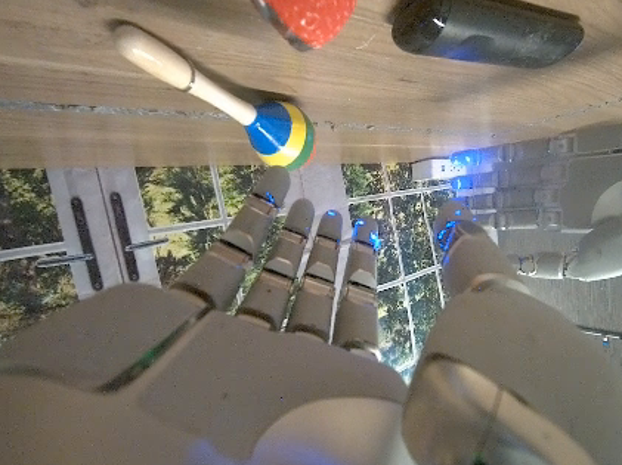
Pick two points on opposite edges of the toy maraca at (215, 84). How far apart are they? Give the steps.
Actual span ≈ 15.9 cm
Edges: (140, 28), (311, 157)
Span in pixels = √((311 - 140)² + (157 - 28)²) = 214 px
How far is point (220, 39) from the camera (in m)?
0.20
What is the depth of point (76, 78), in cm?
22.2
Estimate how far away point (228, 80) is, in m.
0.25
